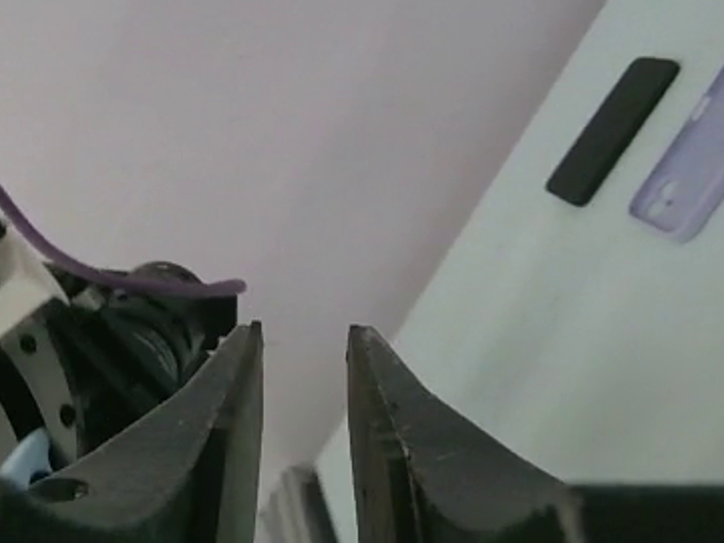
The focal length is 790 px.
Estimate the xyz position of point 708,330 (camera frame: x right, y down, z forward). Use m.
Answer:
(0.211, 0.036, 0.495)

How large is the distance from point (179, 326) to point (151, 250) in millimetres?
502

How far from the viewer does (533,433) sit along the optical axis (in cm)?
60.0

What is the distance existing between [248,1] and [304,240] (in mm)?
270

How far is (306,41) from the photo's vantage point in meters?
0.846

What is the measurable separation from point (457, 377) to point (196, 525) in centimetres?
68.6

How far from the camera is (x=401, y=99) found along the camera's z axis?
88.4 centimetres

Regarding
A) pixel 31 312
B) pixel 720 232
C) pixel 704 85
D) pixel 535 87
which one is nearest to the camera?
pixel 31 312

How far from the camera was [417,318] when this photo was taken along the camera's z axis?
89.0 cm

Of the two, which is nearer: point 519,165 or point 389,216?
point 519,165

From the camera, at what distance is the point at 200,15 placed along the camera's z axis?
0.815 meters

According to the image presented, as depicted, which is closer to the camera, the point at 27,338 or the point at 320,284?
the point at 27,338

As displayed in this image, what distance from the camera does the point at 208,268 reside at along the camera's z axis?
88.6 centimetres

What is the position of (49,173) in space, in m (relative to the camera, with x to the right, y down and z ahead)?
(-0.337, -0.105, 0.822)

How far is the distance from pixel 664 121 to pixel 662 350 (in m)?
0.221

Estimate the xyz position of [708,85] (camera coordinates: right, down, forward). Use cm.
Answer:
(26.7, -14.4, 61.9)

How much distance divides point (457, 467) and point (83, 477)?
38 millimetres

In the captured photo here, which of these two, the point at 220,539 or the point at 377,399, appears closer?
the point at 220,539

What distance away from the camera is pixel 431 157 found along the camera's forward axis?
2.978 ft

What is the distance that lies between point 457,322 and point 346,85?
0.948 feet

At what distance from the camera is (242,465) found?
0.102 m

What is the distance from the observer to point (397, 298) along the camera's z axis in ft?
3.093

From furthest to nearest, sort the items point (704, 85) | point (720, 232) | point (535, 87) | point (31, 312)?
point (535, 87), point (704, 85), point (720, 232), point (31, 312)
